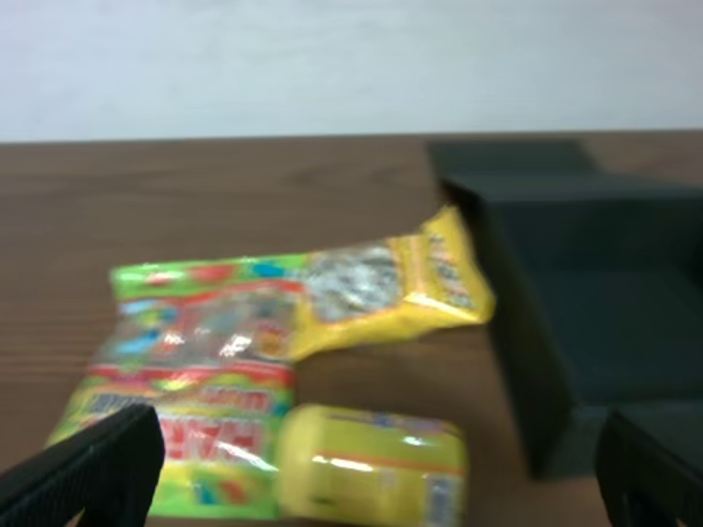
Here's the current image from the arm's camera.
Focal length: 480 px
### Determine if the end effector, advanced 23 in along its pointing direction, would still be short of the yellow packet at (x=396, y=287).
nope

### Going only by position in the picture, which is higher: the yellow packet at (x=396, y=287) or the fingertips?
the yellow packet at (x=396, y=287)

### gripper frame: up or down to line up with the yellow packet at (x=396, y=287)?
down

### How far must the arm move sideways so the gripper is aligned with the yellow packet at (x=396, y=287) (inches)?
0.6 in to the right

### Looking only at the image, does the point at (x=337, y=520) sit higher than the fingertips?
nope

